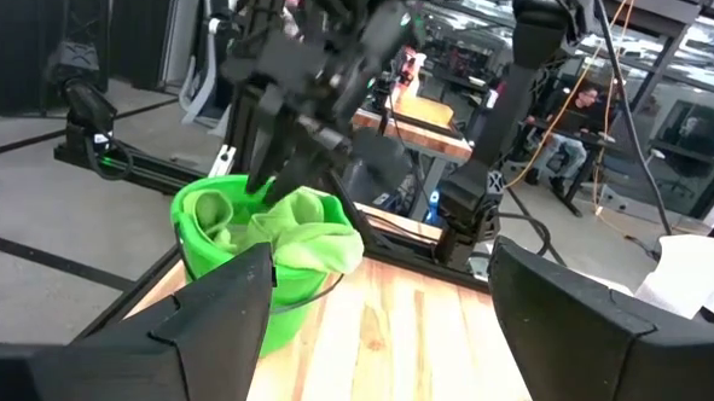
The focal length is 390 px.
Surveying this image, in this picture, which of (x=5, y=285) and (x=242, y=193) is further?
(x=5, y=285)

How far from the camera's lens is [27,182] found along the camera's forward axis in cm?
192.1

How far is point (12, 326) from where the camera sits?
1.222m

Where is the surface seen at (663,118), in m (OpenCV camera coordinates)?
(3.312, -0.881, 4.234)

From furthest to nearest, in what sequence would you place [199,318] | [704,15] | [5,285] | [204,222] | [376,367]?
1. [704,15]
2. [5,285]
3. [376,367]
4. [204,222]
5. [199,318]

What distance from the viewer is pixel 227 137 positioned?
548mm

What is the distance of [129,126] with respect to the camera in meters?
2.780

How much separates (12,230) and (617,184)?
528.8cm

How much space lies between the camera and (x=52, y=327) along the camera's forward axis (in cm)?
126.0

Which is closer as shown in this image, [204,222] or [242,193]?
[204,222]

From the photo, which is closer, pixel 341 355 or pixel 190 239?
pixel 190 239

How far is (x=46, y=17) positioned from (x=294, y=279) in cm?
310.9

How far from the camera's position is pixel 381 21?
315 mm

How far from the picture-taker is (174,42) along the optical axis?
11.164ft

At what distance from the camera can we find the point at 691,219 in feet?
14.522

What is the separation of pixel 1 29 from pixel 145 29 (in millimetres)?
1171

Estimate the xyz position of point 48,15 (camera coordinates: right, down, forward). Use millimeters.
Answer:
(-1966, -1183, 2437)

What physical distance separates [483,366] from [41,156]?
2.622 m

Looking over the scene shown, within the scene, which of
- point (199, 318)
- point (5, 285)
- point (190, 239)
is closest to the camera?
point (199, 318)

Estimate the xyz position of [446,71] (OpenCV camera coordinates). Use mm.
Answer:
(910, -1314, 4002)

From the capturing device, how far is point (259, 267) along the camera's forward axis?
9.0cm

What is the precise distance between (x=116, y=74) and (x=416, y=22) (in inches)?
150.68

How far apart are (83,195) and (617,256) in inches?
148.90
